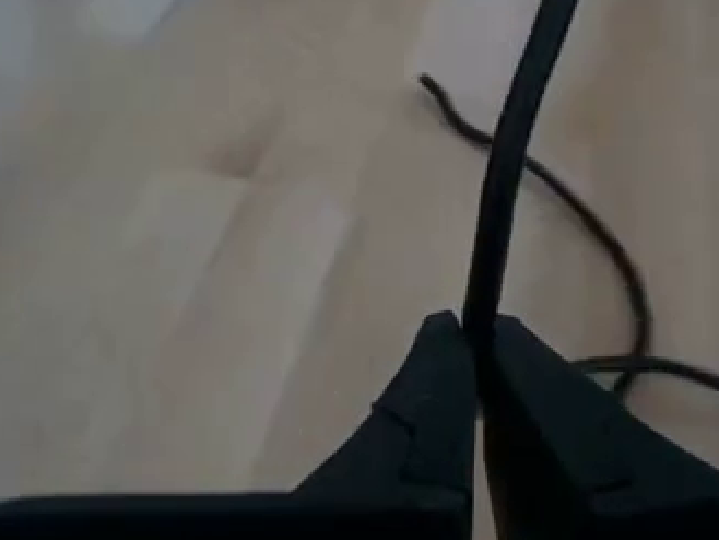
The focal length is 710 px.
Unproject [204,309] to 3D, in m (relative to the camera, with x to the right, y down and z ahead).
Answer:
(-0.050, 0.013, 0.238)

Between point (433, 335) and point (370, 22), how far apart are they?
0.265 m

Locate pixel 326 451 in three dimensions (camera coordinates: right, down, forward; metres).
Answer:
(-0.009, 0.051, 0.204)

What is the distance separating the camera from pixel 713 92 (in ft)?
0.927

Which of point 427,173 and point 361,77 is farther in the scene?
point 361,77

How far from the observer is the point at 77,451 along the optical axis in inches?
8.24

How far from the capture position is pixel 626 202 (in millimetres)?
252

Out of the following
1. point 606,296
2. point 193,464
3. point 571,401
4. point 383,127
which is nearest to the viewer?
point 571,401

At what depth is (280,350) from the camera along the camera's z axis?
0.225 metres

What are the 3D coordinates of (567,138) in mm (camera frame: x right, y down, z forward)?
(82, -52, 274)

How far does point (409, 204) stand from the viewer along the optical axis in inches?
10.22

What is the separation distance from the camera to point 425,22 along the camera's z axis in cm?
32.7

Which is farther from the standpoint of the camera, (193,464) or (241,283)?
(241,283)

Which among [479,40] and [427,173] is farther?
[479,40]

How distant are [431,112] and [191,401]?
0.488 ft

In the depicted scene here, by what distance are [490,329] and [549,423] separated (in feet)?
0.090

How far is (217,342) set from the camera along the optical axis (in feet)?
0.752

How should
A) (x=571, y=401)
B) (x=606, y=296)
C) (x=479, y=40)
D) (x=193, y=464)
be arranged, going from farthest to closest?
(x=479, y=40) > (x=606, y=296) > (x=193, y=464) > (x=571, y=401)

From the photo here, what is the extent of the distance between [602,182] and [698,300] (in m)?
0.058

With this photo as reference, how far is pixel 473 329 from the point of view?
3.86 inches

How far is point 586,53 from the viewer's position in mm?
305

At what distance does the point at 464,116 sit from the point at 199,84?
0.117m

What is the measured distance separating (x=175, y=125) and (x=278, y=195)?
0.062 m
